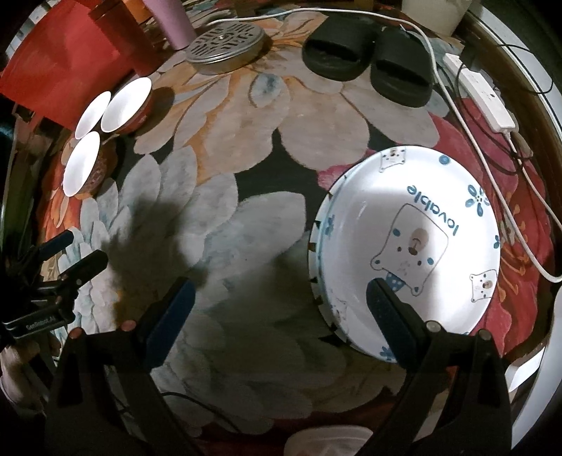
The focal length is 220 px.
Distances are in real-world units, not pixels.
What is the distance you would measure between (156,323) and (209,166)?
0.202 metres

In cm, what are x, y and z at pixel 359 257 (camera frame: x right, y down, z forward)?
(6.9, 2.9, 17.3)

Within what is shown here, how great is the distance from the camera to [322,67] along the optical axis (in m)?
0.230

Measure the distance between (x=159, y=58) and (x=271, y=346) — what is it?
0.538 meters

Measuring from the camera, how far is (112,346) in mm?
53

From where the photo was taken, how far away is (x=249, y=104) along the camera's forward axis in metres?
0.251

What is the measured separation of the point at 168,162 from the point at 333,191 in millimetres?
213

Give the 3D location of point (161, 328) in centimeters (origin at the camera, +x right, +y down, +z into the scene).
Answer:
(-4.9, 4.4, 7.3)

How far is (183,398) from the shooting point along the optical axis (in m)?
0.186

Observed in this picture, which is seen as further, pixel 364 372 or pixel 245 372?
pixel 245 372

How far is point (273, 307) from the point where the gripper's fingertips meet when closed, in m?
0.085

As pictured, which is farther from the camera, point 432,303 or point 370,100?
point 370,100

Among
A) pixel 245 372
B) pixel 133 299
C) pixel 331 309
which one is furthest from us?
pixel 133 299

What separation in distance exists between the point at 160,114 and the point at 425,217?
37.9 cm

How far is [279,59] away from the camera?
0.265m

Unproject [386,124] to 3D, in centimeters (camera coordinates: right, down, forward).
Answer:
(13.5, -12.4, 22.3)

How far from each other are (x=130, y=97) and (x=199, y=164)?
216mm

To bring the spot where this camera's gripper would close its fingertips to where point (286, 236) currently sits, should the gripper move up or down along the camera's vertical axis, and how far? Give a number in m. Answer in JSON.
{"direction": "up", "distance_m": 0.024}

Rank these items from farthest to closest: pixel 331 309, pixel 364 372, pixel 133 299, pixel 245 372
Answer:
pixel 133 299, pixel 245 372, pixel 364 372, pixel 331 309

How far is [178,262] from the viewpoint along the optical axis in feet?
0.728

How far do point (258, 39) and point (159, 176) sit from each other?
255 mm

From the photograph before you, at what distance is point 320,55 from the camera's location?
24.1 centimetres

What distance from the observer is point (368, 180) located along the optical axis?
0.560 ft

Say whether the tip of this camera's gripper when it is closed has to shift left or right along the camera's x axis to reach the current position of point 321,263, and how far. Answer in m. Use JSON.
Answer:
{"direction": "right", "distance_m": 0.031}

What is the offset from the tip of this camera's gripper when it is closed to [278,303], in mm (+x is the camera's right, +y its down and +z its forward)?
(0, 41, 72)

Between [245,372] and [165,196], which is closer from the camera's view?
[245,372]

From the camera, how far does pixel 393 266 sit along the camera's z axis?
0.548 ft
